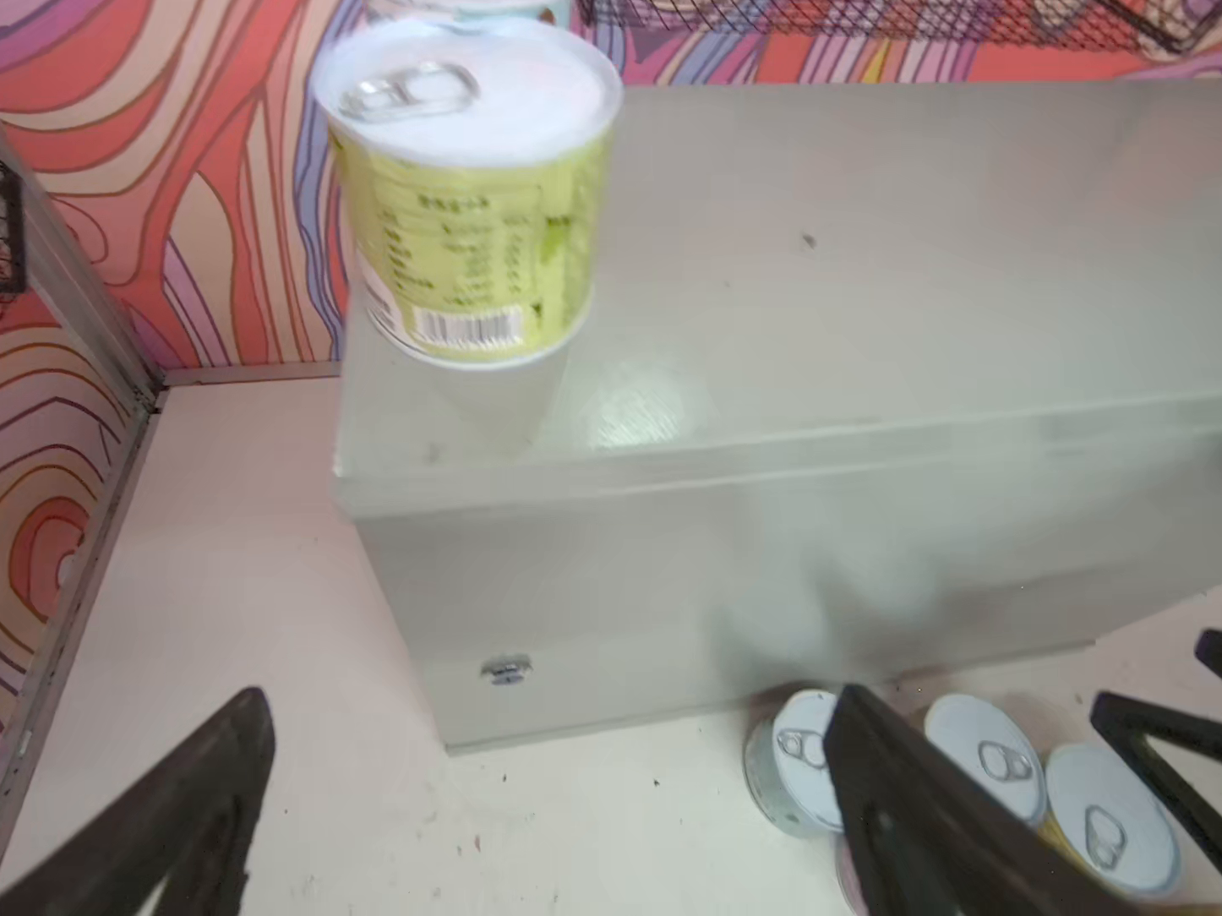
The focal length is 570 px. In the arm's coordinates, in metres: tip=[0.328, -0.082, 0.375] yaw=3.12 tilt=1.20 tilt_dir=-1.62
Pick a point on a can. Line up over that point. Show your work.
Can: at (473, 115)
Where the gripper would land: (505, 887)
Offset right in the picture ≈ -0.019 m
Offset up in the picture ≈ 0.110 m
Picture right, in the arm's axes = (cos(yaw), sin(yaw)) = (cos(3.12), sin(3.12)) = (-1.000, 0.022)
Picture up, in the arm's axes = (-sin(yaw), cos(yaw)) = (-0.022, -1.000)
Move = offset right · picture right + offset up · picture up = -0.019 · (-1.000, 0.022) + 0.110 · (-0.022, -1.000) = (0.017, -0.110) m
Target = tip + move = (0.328, -0.082) + (0.017, -0.110) = (0.345, -0.192) m
Distance to move = √(0.017² + (-0.110)²) = 0.111 m
Lined up before moving (within 0.02 m)? 0.111 ≥ 0.02, so no
